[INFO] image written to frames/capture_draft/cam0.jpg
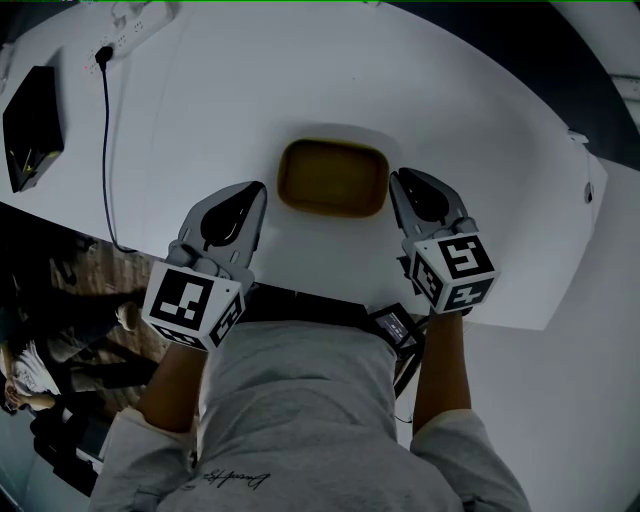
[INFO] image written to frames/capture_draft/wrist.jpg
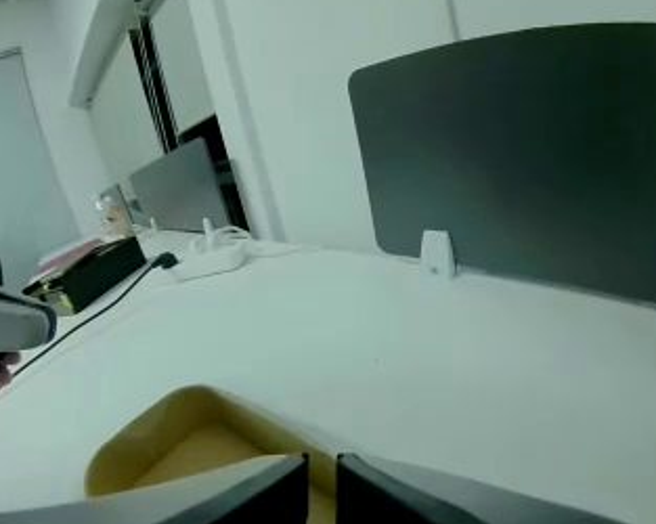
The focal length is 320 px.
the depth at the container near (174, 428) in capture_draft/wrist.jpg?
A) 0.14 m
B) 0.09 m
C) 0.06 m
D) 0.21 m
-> D
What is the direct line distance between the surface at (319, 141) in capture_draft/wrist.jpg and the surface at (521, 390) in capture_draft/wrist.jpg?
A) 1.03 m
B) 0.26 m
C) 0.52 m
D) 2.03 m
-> C
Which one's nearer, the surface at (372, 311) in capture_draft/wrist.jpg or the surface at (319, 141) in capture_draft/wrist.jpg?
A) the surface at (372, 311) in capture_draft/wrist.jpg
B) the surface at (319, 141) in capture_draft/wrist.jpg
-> A
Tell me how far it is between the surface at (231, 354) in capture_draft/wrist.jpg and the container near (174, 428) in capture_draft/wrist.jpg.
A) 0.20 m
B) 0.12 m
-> B
